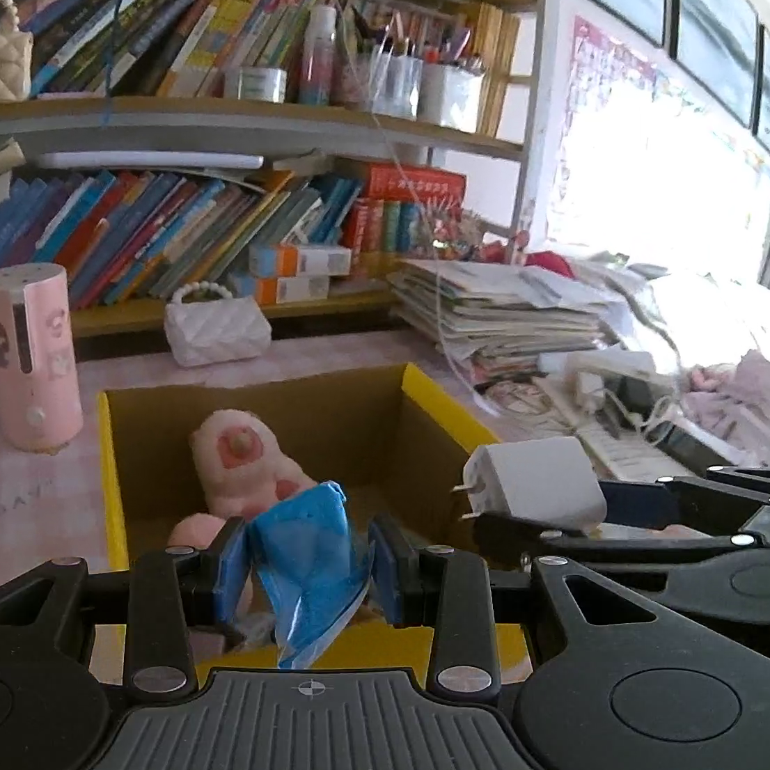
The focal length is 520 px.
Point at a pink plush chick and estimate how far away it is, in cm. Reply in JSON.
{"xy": [244, 469], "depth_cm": 32.5}
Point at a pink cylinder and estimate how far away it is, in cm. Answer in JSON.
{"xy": [27, 319], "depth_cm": 38.3}
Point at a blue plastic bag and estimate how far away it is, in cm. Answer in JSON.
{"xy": [313, 573], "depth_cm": 12.7}
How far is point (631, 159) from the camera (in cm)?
130.8
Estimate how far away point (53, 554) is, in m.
0.339
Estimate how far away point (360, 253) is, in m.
0.834
